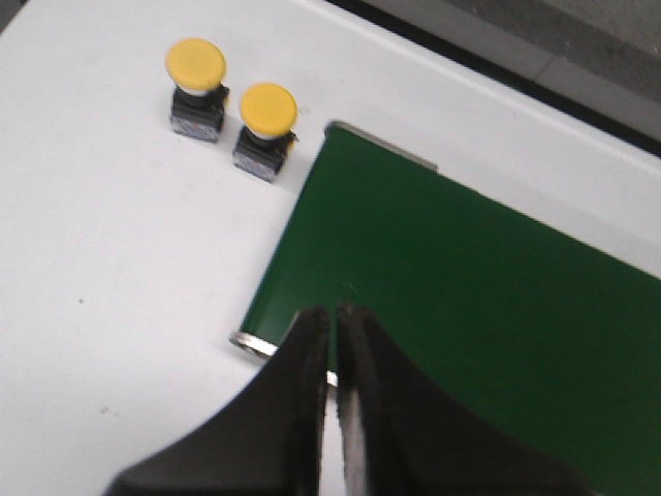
Prompt: distance camera the surface at column 542, row 207
Use inches.
Response: 17.5 in

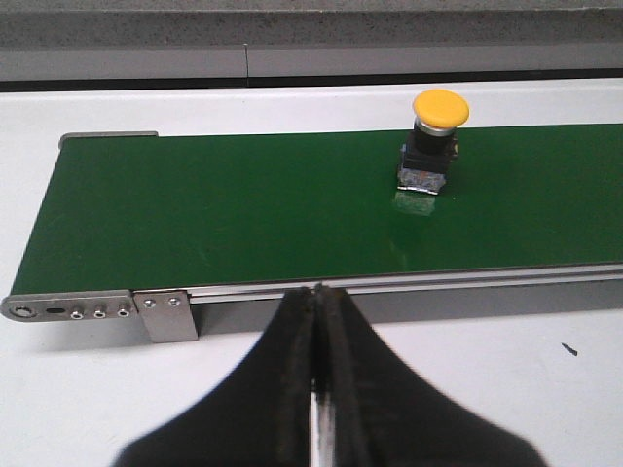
Prompt: distance camera the surface at column 307, row 39
Use inches.
Response: 21.2 in

